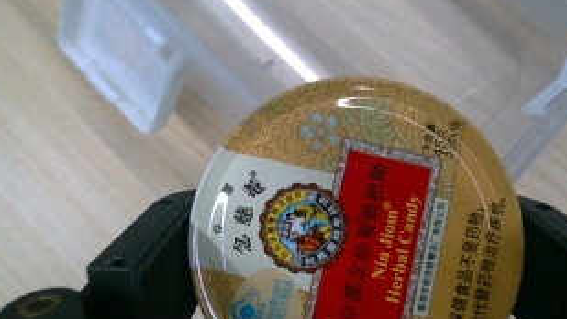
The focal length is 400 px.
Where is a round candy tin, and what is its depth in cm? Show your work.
Position in the image: (358, 244)
Edges: (191, 239), (522, 239)
Apparent size = 522 − 191 = 331 px
Physical size ≈ 6.7 cm
Depth = focal length × physical size ÷ apparent size = 400 × 6.7 ÷ 331 = 8.1 cm
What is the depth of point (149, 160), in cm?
24.0
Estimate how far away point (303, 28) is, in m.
0.265
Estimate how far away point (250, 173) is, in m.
0.081
